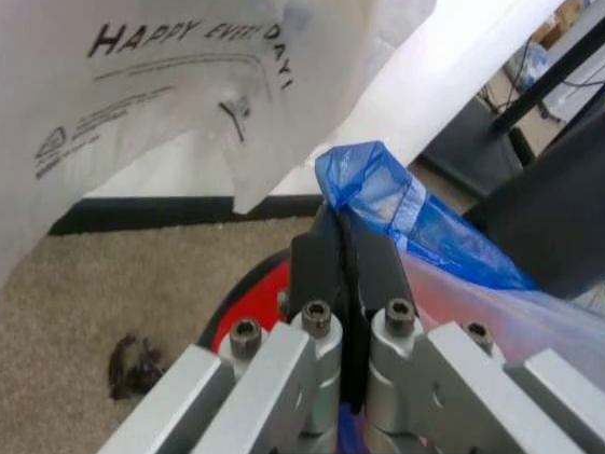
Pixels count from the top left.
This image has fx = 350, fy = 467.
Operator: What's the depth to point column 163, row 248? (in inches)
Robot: approximately 19.3 in
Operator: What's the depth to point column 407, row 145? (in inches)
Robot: approximately 25.5 in
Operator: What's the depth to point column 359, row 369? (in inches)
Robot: approximately 3.9 in
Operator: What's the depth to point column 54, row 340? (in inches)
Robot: approximately 15.0 in
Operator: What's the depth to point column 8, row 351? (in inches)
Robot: approximately 14.0 in
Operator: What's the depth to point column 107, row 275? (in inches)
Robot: approximately 17.1 in
